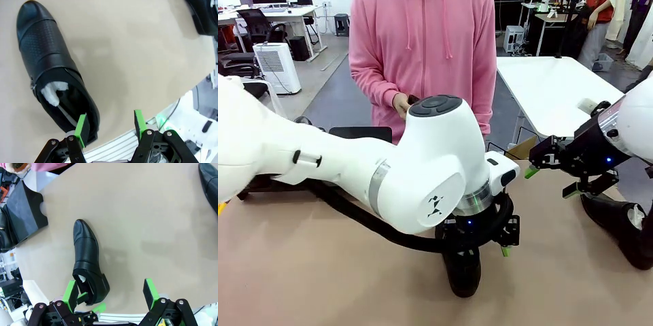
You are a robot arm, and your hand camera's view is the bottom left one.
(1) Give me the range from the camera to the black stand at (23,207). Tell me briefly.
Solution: About 0.43 m.
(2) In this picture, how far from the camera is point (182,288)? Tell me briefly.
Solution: Estimated at 0.31 m.
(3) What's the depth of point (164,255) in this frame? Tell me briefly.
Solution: 0.32 m.
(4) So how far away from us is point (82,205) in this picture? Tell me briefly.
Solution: 0.41 m.
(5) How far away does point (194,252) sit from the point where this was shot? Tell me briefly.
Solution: Close to 0.28 m.
